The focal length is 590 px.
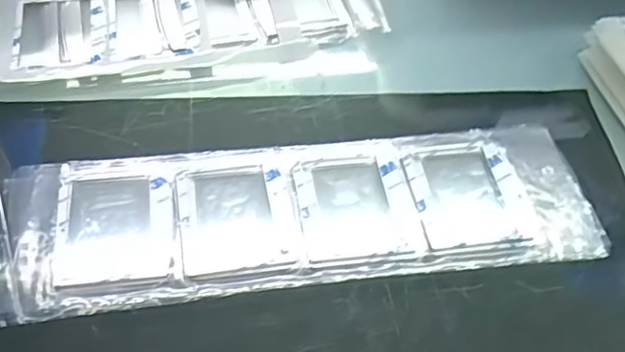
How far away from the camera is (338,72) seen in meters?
0.396

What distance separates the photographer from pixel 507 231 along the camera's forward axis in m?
0.332

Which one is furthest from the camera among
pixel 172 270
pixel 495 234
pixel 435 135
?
pixel 435 135

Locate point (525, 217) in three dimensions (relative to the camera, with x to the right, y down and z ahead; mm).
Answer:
(118, 23, 338)

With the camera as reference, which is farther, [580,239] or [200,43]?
[200,43]

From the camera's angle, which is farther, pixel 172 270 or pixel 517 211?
pixel 517 211

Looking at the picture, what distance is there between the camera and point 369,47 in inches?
16.05

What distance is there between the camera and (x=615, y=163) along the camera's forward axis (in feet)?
1.237

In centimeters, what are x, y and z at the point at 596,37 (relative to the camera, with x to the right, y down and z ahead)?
(18.8, -9.2, 40.7)

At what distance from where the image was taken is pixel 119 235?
308mm

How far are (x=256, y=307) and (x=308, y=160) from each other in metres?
0.094

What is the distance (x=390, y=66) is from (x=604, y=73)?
0.445 feet

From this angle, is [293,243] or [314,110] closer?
[293,243]

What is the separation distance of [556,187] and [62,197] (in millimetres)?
283

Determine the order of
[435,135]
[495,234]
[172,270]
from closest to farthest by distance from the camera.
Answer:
[172,270] → [495,234] → [435,135]

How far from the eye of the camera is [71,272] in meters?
0.293

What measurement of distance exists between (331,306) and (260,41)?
19.2 cm

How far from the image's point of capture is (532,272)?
0.322 metres

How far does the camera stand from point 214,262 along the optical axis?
30.4cm

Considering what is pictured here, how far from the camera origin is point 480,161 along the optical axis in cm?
35.6

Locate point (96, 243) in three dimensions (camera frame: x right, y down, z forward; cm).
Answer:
(-11.5, 3.6, 30.3)

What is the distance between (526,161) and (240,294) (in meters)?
0.189
